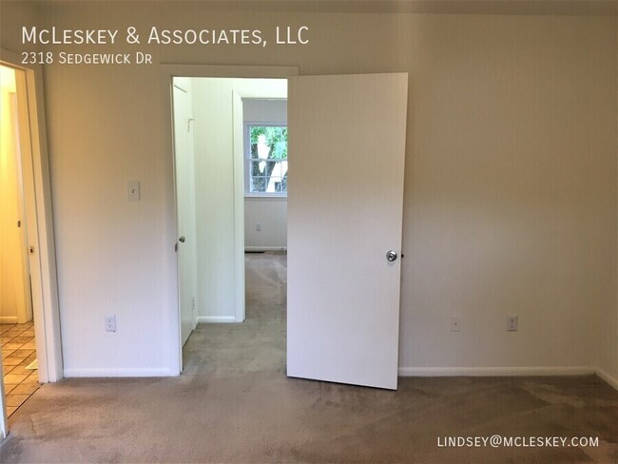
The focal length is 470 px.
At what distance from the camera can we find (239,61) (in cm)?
287

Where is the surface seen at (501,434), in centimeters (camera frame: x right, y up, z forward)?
(101, -106, 246)

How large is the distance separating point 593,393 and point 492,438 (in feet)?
3.13

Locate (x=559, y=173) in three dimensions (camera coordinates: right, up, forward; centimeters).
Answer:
(160, 37, 299)

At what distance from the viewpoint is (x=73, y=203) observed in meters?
2.95

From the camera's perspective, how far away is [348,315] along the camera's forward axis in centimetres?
295

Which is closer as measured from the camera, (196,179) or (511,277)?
(511,277)

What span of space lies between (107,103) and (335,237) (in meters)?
1.61

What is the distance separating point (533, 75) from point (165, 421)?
9.76ft

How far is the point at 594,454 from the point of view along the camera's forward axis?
7.45 feet

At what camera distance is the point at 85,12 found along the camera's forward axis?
2.78 metres

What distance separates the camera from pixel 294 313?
3010 mm

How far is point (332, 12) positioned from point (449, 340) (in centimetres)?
221

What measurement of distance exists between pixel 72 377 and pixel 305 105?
231cm

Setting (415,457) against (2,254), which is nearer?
(415,457)

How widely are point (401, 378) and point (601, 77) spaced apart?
2281 millimetres

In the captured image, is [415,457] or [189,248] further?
[189,248]

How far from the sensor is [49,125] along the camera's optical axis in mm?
2865

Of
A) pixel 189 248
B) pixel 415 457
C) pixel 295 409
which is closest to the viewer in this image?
pixel 415 457

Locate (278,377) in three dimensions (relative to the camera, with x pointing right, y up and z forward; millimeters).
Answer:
(-204, -959, 3105)

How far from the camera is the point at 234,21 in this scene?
282 cm

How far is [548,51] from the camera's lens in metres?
2.89

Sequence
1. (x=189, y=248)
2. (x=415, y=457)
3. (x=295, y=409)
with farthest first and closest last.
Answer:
(x=189, y=248) > (x=295, y=409) > (x=415, y=457)
